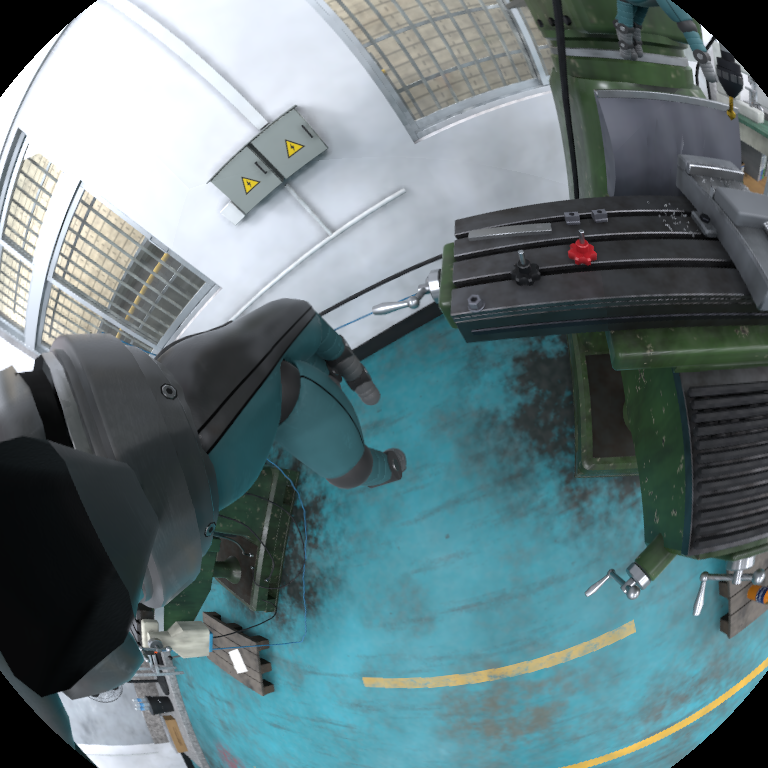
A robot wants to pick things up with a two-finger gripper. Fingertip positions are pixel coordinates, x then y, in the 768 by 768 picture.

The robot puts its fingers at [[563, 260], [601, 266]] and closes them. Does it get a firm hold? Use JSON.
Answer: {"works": false, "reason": "misses"}

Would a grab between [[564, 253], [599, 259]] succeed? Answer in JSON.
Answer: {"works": false, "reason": "slips"}

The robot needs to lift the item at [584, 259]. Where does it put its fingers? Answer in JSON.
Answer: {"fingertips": [[565, 245], [599, 249]]}

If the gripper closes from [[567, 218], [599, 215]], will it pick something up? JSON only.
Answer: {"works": false, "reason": "blocked"}

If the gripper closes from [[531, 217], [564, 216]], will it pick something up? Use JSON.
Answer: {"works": false, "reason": "finger_hits_object"}

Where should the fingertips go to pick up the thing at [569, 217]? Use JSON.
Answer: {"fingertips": [[558, 214], [588, 227]]}

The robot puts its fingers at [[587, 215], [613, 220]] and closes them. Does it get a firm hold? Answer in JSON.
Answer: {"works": true}

